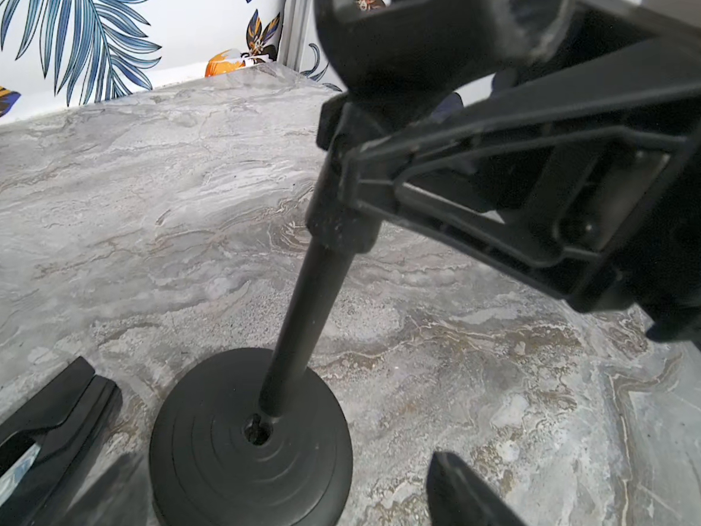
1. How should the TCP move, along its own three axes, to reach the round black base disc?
Travel 2.2 centimetres to the left, 10.4 centimetres down and 7.2 centimetres forward.
